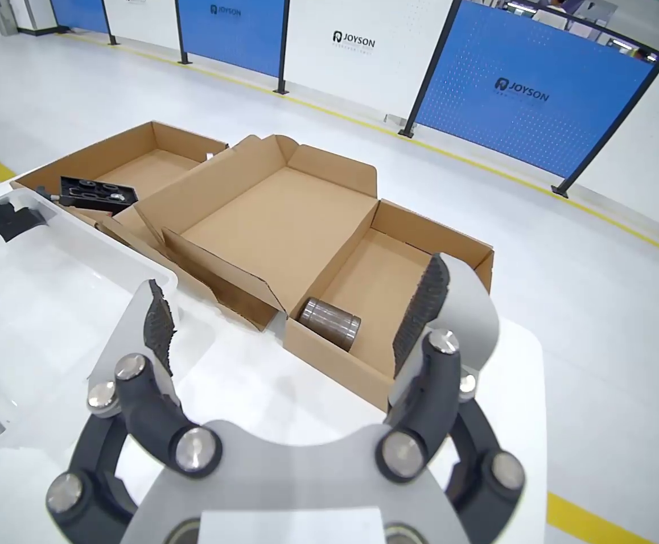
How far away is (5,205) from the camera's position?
30.1cm

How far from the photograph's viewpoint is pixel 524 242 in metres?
1.707

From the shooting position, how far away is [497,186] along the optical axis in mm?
2097

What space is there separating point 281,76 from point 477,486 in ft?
11.019

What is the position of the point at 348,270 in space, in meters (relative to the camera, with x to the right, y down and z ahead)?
(0.027, -0.003, 0.456)

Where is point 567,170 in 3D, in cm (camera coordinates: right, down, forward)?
(186.3, -79.2, 217.2)

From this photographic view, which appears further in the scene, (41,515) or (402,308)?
(402,308)

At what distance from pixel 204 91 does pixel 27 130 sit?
1459 mm

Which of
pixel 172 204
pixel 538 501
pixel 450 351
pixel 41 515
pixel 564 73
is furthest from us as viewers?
pixel 564 73

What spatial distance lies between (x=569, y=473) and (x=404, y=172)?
5.900 ft

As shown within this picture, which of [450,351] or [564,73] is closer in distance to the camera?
[450,351]

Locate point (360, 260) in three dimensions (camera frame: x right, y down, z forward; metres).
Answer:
(0.048, -0.020, 0.477)

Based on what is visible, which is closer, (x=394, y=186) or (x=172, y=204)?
(x=172, y=204)

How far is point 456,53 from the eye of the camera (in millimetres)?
1999

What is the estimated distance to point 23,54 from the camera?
2.620 meters

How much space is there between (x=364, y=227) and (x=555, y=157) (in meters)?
2.520

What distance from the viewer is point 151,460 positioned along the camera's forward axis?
0.816ft

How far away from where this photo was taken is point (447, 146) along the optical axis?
242.1 cm

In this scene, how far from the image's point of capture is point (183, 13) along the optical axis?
2.633 metres

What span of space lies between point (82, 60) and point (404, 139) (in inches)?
145.63

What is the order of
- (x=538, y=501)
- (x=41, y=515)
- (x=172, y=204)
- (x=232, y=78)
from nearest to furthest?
(x=41, y=515) → (x=538, y=501) → (x=172, y=204) → (x=232, y=78)

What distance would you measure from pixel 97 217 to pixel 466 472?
47.5 cm

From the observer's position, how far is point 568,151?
82.27 inches
